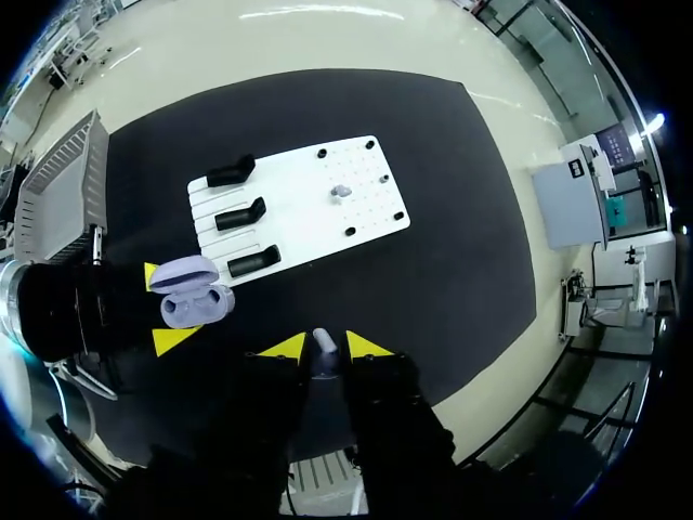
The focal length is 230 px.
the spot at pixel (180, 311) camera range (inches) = 4.6
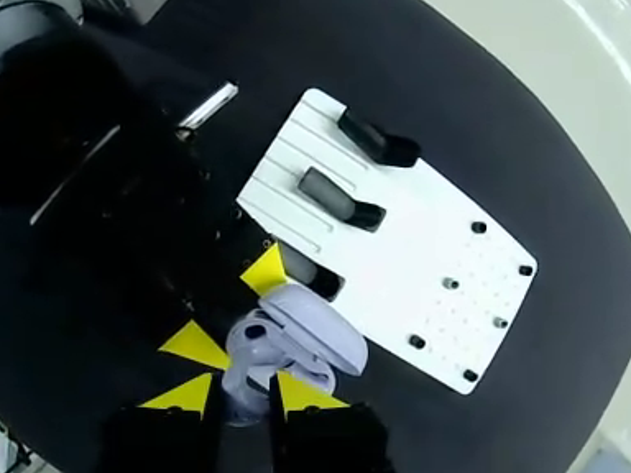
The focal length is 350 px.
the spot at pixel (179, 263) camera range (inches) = 5.4
